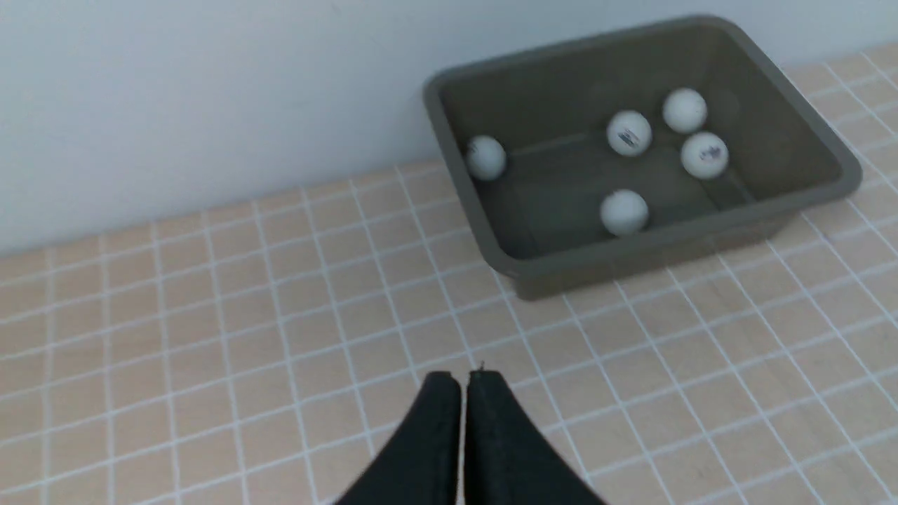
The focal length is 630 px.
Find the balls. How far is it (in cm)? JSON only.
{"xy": [624, 211], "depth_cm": 54.1}
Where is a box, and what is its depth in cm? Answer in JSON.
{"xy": [827, 158], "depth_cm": 50.5}
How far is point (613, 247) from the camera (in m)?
0.458
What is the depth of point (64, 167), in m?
0.539
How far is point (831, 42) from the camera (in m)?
0.684
